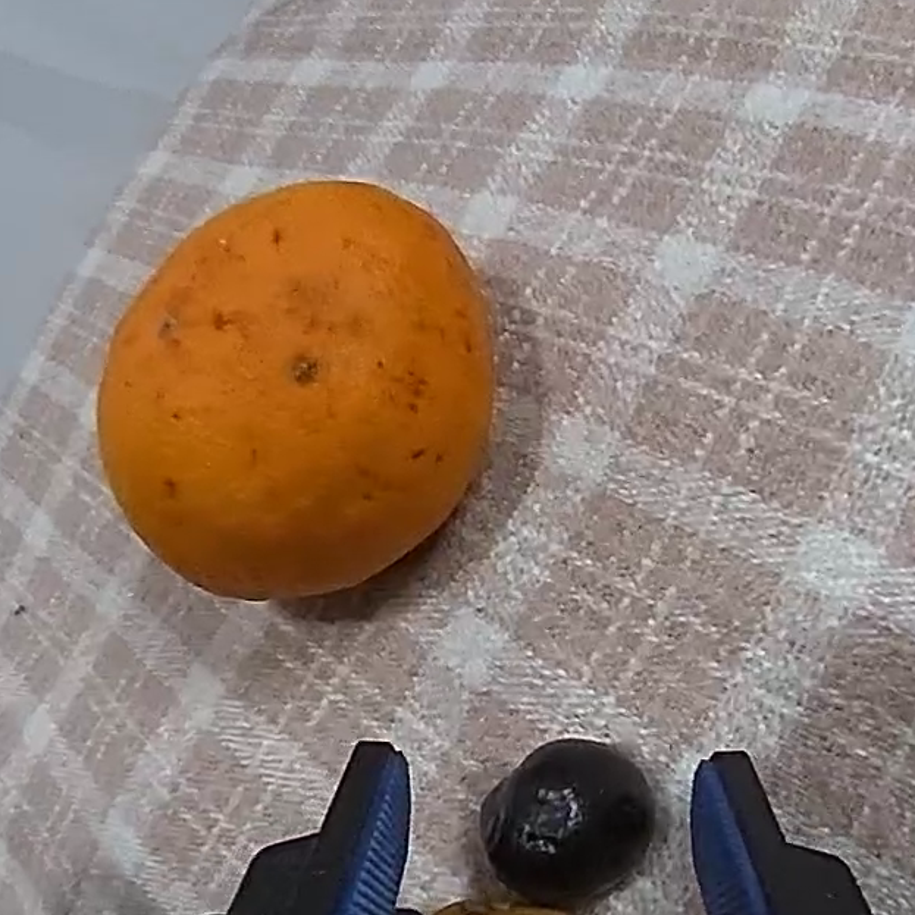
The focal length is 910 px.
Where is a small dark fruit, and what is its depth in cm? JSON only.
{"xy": [569, 817], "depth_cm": 11.5}
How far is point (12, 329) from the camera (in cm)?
26.1
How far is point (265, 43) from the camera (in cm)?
24.8
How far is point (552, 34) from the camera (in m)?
0.19
